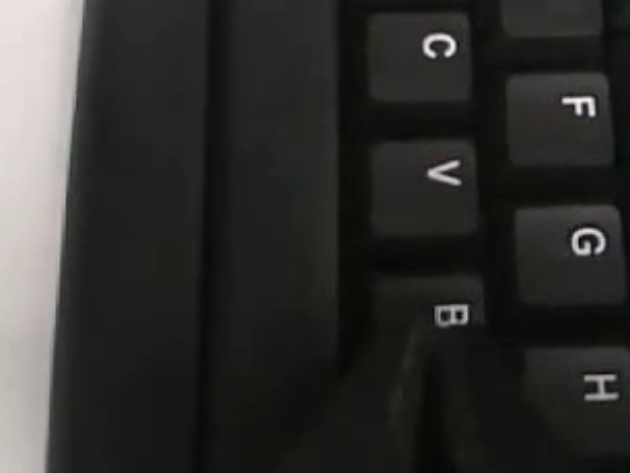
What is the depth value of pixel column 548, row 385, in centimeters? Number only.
12.9
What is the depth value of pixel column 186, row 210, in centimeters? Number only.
14.2
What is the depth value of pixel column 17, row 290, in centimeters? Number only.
15.6
